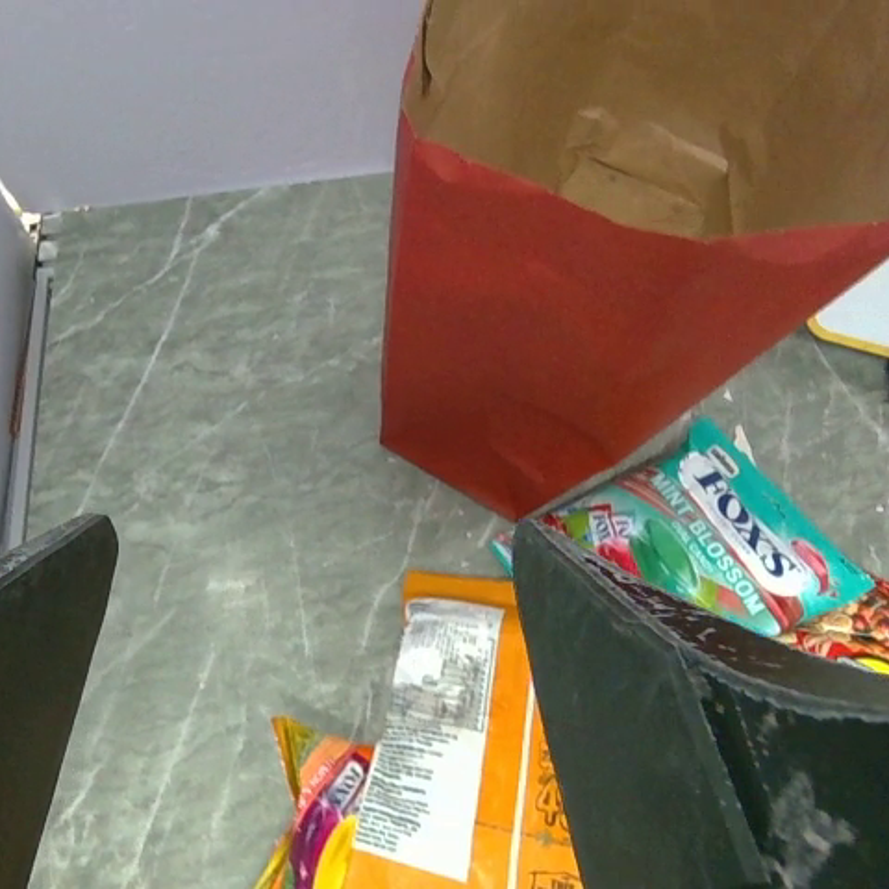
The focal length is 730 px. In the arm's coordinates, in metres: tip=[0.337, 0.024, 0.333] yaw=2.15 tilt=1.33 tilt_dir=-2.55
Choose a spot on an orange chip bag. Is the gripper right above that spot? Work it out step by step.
Orange chip bag: pixel (462, 806)
Going straight down, the gripper lands at: (378, 718)
Offset right in the picture ≈ 0.043 m
Offset up in the picture ≈ -0.049 m
Picture right, in the arm's axes = (cos(yaw), sin(yaw)) = (cos(2.15), sin(2.15)) = (-0.547, 0.837)
Picture up, in the arm's axes = (-sin(yaw), cos(yaw)) = (-0.837, -0.547)
Move = offset right × picture right + offset up × picture up = 0.043 × (-0.547, 0.837) + (-0.049) × (-0.837, -0.547) = (0.017, 0.063) m
Goal = tip + move = (0.337, 0.024) + (0.017, 0.063) = (0.354, 0.087) m
Distance to move = √(0.017² + 0.063²) = 0.065 m
Lined up (within 0.02 m)? 0.065 ≥ 0.02, so no
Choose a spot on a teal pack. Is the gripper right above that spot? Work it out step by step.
Teal pack: pixel (697, 523)
Going straight down, the gripper lands at: (378, 718)
Offset right in the picture ≈ 0.196 m
Offset up in the picture ≈ 0.106 m
Picture right, in the arm's axes = (cos(yaw), sin(yaw)) = (cos(2.15), sin(2.15)) = (-0.547, 0.837)
Picture up, in the arm's axes = (-sin(yaw), cos(yaw)) = (-0.837, -0.547)
Move = offset right × picture right + offset up × picture up = 0.196 × (-0.547, 0.837) + 0.106 × (-0.837, -0.547) = (-0.196, 0.106) m
Goal = tip + move = (0.337, 0.024) + (-0.196, 0.106) = (0.141, 0.130) m
Distance to move = √((-0.196)² + 0.106²) = 0.223 m
Lined up (within 0.02 m)? 0.223 ≥ 0.02, so no
